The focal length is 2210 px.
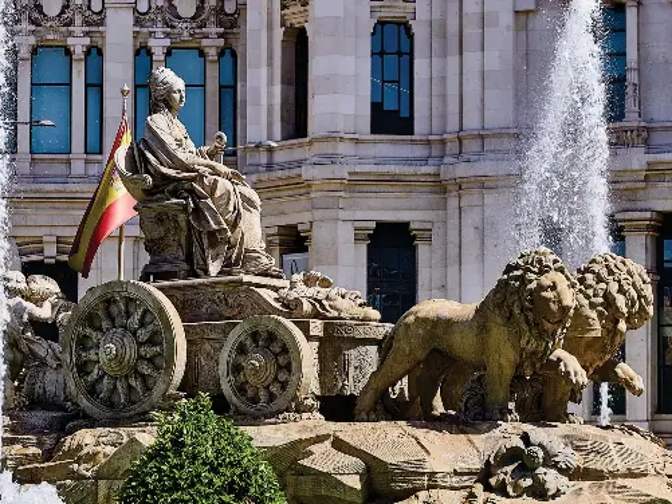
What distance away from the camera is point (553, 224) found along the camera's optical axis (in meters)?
57.0

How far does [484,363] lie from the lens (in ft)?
79.2

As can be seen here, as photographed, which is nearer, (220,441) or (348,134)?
(220,441)

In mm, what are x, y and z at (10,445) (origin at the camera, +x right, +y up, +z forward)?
(-3680, -2188, 24932)

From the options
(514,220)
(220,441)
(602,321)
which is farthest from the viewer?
(514,220)

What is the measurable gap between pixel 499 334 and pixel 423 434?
146 cm

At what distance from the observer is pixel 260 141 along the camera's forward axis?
60.1 meters

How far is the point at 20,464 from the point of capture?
24.6 metres

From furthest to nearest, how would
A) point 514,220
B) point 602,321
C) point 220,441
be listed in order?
1. point 514,220
2. point 602,321
3. point 220,441

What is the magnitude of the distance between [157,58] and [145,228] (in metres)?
37.3

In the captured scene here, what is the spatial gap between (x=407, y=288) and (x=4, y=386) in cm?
3276

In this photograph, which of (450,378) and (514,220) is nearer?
(450,378)

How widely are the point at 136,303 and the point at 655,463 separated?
19.6ft

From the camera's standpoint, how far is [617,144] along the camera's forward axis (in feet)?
189

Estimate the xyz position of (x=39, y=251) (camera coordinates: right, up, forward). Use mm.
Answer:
(-8299, 19, 61828)

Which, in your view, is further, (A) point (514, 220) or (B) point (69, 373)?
(A) point (514, 220)

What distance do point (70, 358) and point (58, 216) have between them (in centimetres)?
3716

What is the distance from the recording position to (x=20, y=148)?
62450 mm

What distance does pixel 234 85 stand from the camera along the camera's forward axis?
63.3 metres

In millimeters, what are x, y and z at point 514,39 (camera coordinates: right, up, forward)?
(4747, 5658, 58841)

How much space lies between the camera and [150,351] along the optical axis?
2461 centimetres

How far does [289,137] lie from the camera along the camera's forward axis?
2400 inches

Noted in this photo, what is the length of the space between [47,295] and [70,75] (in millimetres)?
36534
